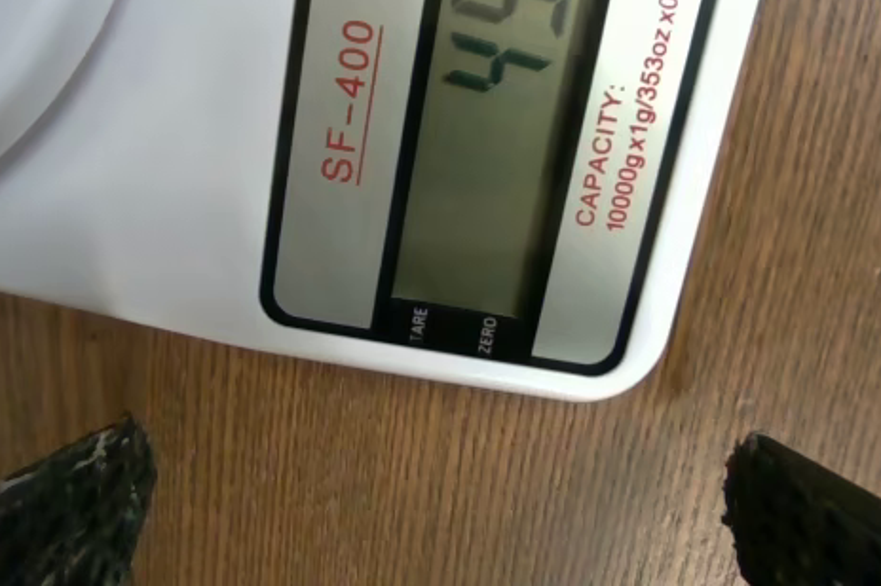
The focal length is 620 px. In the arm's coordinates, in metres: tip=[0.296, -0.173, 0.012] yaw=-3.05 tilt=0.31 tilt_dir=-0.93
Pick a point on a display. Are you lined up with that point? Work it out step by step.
Display: at (507, 63)
Going straight down, the gripper lands at: (465, 403)
Error right in the image ≈ 0.007 m
Error up in the image ≈ 0.060 m
Image right, in the arm's axes = (cos(yaw), sin(yaw)) = (cos(-3.05), sin(-3.05)) = (-0.996, -0.091)
Image up, in the arm's axes = (-sin(yaw), cos(yaw)) = (0.091, -0.996)
Move = error right × image right + error up × image up = 0.007 × (-0.996, -0.091) + 0.060 × (0.091, -0.996) = (-0.002, -0.060) m
New position = tip + move = (0.296, -0.173) + (-0.002, -0.060) = (0.294, -0.233) m
Distance to move = √((-0.002)² + (-0.060)²) = 0.060 m
Lined up (within 0.02 m)? 0.060 ≥ 0.02, so no
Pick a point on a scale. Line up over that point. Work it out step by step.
Scale: at (318, 131)
Going straight down, the gripper lands at: (465, 403)
Error right in the image ≈ -0.019 m
Error up in the image ≈ 0.050 m
Image right, in the arm's axes = (cos(yaw), sin(yaw)) = (cos(-3.05), sin(-3.05)) = (-0.996, -0.091)
Image up, in the arm's axes = (-sin(yaw), cos(yaw)) = (0.091, -0.996)
Move = error right × image right + error up × image up = -0.019 × (-0.996, -0.091) + 0.050 × (0.091, -0.996) = (0.023, -0.048) m
New position = tip + move = (0.296, -0.173) + (0.023, -0.048) = (0.319, -0.221) m
Distance to move = √(0.023² + (-0.048)²) = 0.053 m
Already lined up (within 0.02 m)? 0.053 ≥ 0.02, so no
